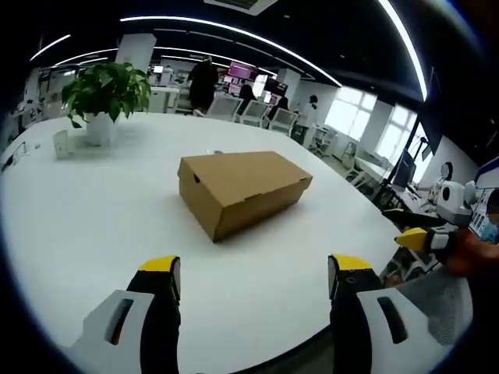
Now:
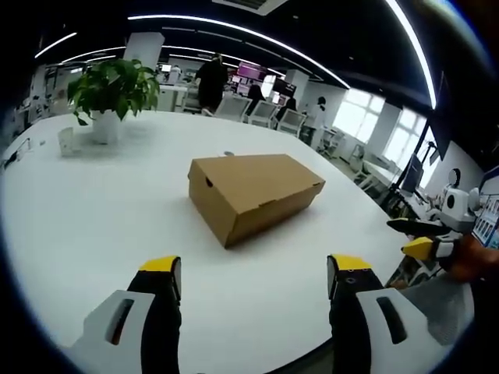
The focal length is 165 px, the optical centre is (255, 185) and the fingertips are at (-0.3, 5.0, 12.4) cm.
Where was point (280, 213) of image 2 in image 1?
[269, 207]
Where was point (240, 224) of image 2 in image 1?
[227, 218]
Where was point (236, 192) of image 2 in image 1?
[222, 187]
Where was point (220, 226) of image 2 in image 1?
[207, 220]
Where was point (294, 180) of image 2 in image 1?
[281, 175]
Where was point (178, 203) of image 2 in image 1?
[168, 201]
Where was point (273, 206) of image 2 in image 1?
[261, 200]
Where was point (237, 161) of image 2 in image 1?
[225, 158]
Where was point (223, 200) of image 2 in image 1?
[209, 195]
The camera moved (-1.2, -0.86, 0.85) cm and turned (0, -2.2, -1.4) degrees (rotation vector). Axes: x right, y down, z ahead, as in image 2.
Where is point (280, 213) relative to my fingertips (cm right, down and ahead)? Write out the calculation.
In image 1: (269, 207)
Lens distortion: small
With the camera's turn undone = (269, 207) rotated by (0, 2.2, 1.4) degrees = (275, 208)
Shift in x = 275 - 280 = -5 px, too small to triangulate
Depth by eye ≈ 31.9 cm
Right of the camera = (x - centre x) * depth / focal length = (280 - 255) * 31.9 / 165 = 4.8 cm
Down from the camera = (y - centre y) * depth / focal length = (213 - 185) * 31.9 / 165 = 5.4 cm
From the fingertips = (right, down, depth) - fingertips = (4.8, 5.4, 31.9) - (-0.3, 5.0, 12.4) = (5.1, 0.4, 19.5) cm
Would the fingertips close on that exact spot? no
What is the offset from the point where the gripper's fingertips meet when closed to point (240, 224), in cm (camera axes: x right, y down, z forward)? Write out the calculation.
In image 1: (227, 218)
Lens distortion: small
With the camera's turn undone = (227, 218) rotated by (0, 2.2, 1.4) degrees = (233, 217)
Shift in x = 233 - 240 = -7 px, too small to triangulate
Depth by eye ≈ 23.7 cm
Right of the camera = (x - centre x) * depth / focal length = (240 - 255) * 23.7 / 165 = -2.2 cm
Down from the camera = (y - centre y) * depth / focal length = (224 - 185) * 23.7 / 165 = 5.6 cm
From the fingertips = (right, down, depth) - fingertips = (-2.2, 5.6, 23.7) - (-0.3, 5.0, 12.4) = (-1.9, 0.6, 11.3) cm
Would the fingertips close on that exact spot? no
